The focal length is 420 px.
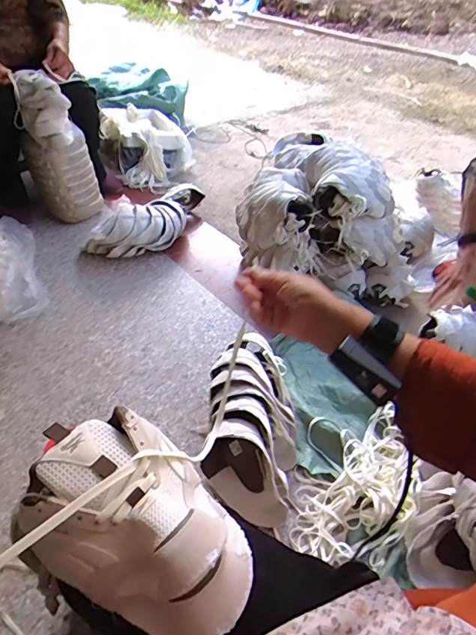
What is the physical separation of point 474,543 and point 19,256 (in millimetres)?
1236

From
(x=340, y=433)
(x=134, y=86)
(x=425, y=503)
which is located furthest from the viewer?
(x=134, y=86)

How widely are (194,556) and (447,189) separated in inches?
69.56

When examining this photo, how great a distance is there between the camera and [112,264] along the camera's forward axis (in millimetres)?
1364

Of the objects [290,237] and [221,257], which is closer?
[290,237]

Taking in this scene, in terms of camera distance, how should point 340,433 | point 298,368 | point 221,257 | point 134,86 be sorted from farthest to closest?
point 134,86 → point 221,257 → point 298,368 → point 340,433

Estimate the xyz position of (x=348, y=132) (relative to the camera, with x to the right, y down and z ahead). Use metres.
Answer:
(0.703, -1.175, 2.656)

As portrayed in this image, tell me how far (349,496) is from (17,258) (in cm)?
104.3

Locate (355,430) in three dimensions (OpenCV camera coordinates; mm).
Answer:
(262, 252, 945)

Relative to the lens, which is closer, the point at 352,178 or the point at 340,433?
the point at 340,433

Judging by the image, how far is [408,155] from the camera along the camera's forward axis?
238.9 centimetres

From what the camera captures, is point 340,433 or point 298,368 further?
point 298,368

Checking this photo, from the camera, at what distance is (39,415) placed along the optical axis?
38.64 inches

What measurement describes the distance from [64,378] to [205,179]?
3.772 ft

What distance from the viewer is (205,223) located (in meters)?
1.538

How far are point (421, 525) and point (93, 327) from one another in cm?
90.0

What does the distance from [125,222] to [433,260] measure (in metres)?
1.106

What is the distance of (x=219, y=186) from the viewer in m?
1.817

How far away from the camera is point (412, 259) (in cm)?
147.2

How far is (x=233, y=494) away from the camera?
0.846 m

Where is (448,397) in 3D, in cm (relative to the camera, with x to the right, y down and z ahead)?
(19.4, 7.3, 38.8)

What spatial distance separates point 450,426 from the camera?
0.388 m

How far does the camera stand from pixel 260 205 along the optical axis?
1.179m
